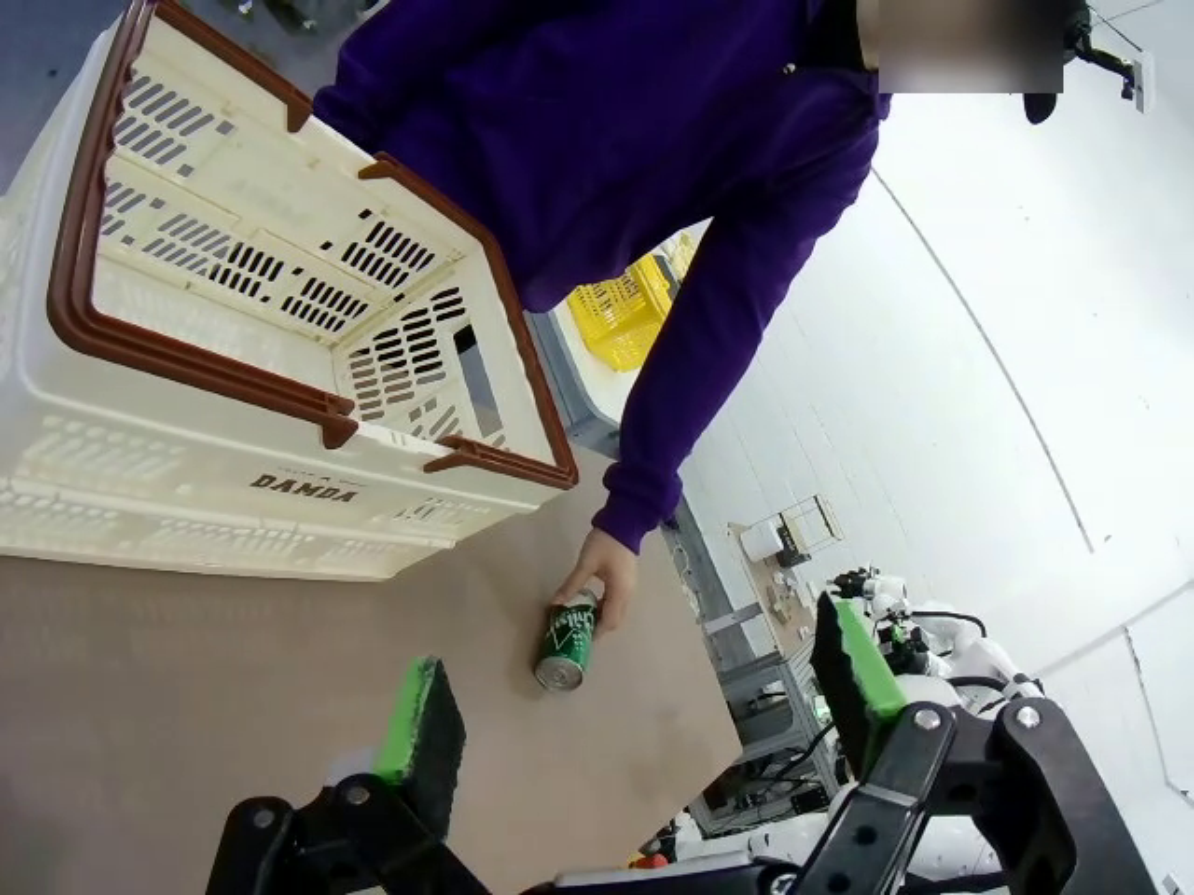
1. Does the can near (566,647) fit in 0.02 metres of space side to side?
no
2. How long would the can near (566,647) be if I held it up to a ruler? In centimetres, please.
Approximately 11.4 centimetres.
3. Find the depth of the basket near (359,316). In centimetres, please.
The basket near (359,316) sits about 60.5 centimetres away.
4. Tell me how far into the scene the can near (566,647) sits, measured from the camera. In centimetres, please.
It's 68.9 centimetres away.
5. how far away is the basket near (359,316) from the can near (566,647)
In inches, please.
Somewhere around 15.5 inches.
